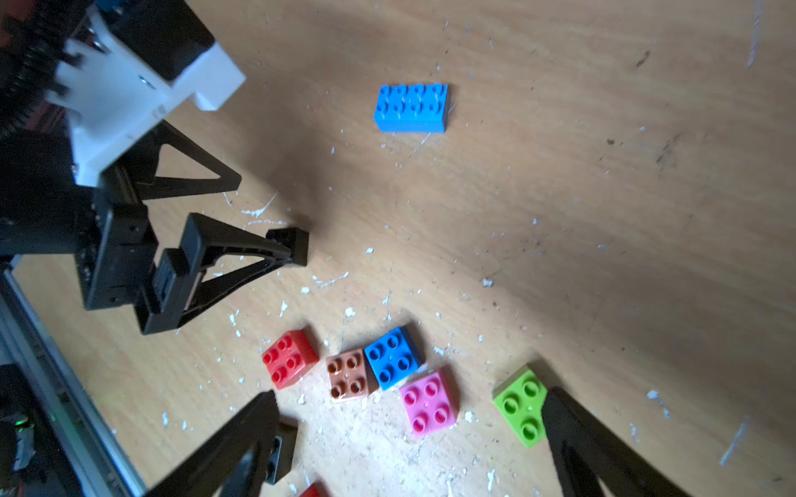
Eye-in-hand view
- Alignment to the blue brick at pixel (410, 107), two components please: lateral and vertical.
- 0.5 centimetres to the right, 8.0 centimetres up.
- With respect to the gripper, is the pink brick at pixel (432, 413) located on the left or on the right?
- Right.
- Report fingertip-to-green square brick at pixel (518, 397) range.
- Around 11.7 centimetres.
- Along the approach axis only, how far from the fingertips to the pink brick at pixel (432, 413)?
- Around 5.9 centimetres.
